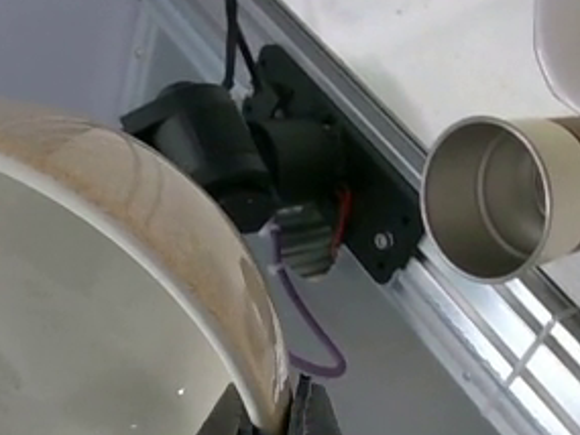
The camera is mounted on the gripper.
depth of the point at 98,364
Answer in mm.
173 mm, roughly.
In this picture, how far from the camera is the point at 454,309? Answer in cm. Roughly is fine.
Estimated at 51 cm.
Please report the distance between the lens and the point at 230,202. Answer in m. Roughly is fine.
Approximately 0.47 m.
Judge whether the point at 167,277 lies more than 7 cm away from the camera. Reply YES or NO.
YES
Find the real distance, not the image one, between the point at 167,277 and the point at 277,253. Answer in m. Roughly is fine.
About 0.53 m, straight-line.
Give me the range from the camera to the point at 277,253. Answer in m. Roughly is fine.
Somewhere near 0.63 m.
